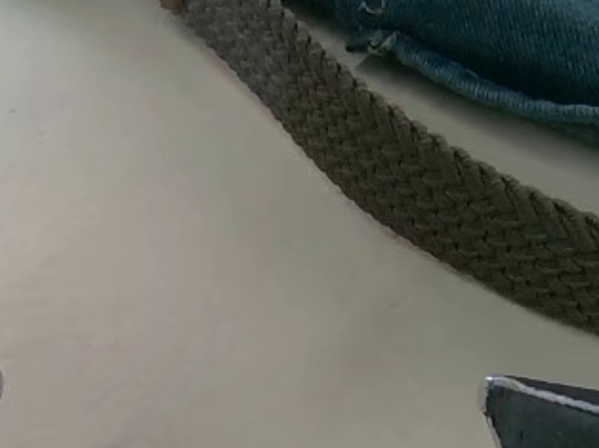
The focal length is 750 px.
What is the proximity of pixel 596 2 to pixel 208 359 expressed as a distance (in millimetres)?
139

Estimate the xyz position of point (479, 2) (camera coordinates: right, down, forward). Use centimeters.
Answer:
(4.4, -5.4, 20.1)

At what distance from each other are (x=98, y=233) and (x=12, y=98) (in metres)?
0.049

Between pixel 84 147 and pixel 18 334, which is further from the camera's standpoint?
pixel 84 147

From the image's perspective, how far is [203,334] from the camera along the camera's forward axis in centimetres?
14.2

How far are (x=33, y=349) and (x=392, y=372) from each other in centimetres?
6.8

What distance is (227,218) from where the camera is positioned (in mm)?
163

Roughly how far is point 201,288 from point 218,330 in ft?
0.035

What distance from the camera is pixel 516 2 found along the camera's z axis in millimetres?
200

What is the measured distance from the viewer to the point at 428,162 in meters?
0.164

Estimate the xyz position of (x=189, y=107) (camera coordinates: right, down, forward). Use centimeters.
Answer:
(-2.7, -2.8, 18.5)

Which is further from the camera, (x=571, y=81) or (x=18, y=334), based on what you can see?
(x=571, y=81)

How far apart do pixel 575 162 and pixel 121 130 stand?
0.113 meters

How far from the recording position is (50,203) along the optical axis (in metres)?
0.156

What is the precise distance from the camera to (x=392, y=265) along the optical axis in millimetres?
164

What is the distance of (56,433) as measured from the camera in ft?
0.400

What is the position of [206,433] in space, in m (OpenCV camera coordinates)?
(-0.016, 0.037, 0.128)

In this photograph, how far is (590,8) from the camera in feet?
0.662

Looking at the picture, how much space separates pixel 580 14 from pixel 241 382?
129 mm

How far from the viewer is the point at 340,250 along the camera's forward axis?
16.4 centimetres

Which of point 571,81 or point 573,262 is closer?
point 573,262
